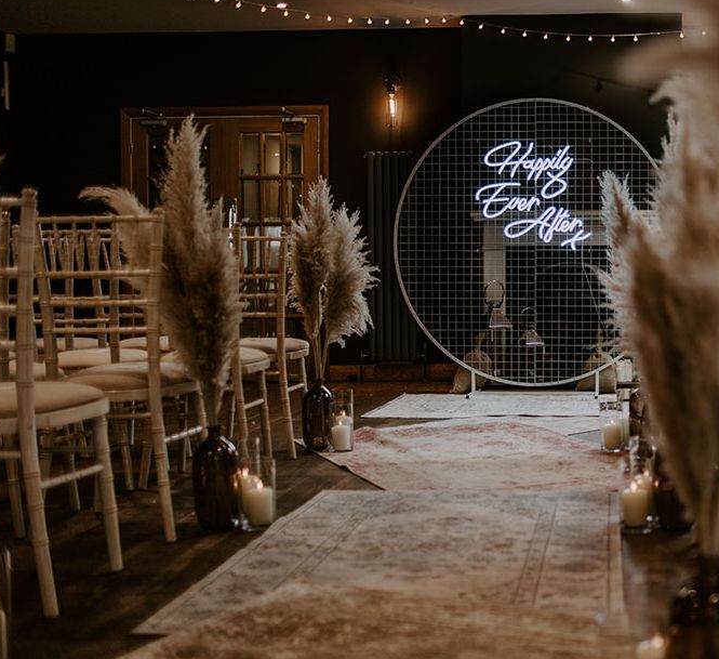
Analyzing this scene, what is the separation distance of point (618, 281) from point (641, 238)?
0.58m

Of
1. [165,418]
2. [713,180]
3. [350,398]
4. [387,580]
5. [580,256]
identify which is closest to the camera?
[713,180]

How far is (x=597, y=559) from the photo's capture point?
9.40ft

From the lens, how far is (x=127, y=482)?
4224 mm

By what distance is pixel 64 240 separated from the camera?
486 cm

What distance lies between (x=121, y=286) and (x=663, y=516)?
606 centimetres

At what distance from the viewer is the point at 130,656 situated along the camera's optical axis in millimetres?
2152

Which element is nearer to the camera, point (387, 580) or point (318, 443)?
point (387, 580)

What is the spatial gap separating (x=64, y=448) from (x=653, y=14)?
20.5ft

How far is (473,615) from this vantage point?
92.4 inches

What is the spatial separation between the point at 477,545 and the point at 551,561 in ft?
0.90

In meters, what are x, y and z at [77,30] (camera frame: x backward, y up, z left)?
(-8.61, 2.47, 2.34)

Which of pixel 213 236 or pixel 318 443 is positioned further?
pixel 318 443

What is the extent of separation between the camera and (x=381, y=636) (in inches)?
86.3

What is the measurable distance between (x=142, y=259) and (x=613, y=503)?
1825mm

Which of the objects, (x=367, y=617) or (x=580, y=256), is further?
(x=580, y=256)

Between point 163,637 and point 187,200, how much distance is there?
1396 millimetres

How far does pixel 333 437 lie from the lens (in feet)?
16.3

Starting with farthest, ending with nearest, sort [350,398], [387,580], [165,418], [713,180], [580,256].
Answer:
[580,256] > [165,418] > [350,398] > [387,580] > [713,180]

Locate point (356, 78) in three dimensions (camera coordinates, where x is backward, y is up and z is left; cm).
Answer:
(-847, 205, 3)

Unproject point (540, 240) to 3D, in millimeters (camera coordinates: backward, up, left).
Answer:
(-7459, 637, -1296)

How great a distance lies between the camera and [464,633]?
2.20m

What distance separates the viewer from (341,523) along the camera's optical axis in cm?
345
